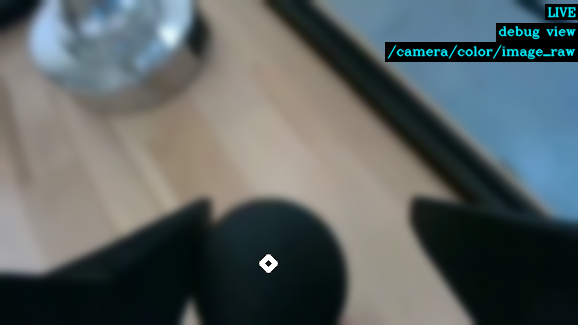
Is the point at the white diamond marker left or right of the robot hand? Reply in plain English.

Easy: left.

